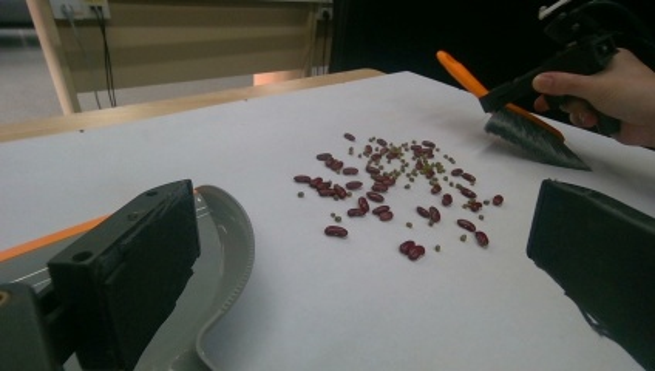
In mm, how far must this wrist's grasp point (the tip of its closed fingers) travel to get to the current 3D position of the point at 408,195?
215

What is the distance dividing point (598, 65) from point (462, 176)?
0.182 m

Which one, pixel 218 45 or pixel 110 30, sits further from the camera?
pixel 218 45

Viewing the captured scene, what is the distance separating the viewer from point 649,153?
476 mm

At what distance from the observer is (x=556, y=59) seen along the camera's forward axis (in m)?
0.367

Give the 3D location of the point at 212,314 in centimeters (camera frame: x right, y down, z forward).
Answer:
(-5.5, 6.2, 16.1)

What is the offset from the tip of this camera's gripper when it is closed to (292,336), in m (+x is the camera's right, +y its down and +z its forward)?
(-0.029, 0.081, 0.073)

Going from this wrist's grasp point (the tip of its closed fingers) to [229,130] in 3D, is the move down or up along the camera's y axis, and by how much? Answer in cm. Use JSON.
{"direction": "up", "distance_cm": 6.6}

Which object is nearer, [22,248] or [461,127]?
[22,248]

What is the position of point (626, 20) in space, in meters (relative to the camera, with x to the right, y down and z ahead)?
(0.325, -0.179, 0.363)

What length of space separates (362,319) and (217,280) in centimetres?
9.1

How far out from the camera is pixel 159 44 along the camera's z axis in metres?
1.402

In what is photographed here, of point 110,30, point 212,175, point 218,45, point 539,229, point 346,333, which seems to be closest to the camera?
point 539,229

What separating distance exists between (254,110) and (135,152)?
0.166 meters

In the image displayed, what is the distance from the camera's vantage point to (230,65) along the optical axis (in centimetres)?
164.4

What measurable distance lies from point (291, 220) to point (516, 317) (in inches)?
6.65

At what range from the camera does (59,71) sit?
4.139 ft

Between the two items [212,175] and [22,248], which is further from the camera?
[212,175]

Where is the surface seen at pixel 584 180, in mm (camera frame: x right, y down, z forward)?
(295, -6, 382)

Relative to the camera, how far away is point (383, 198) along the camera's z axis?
303 mm

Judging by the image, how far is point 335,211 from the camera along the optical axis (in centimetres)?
28.4

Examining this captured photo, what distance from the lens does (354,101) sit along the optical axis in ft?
1.716

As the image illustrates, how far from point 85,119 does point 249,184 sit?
0.852 feet

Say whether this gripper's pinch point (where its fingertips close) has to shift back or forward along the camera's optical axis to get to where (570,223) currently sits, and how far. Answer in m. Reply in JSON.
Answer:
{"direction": "back", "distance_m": 0.031}

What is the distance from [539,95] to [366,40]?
1083 millimetres

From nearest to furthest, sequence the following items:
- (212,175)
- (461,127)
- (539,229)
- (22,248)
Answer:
(539,229) < (22,248) < (212,175) < (461,127)

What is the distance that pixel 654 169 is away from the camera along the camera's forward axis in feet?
1.419
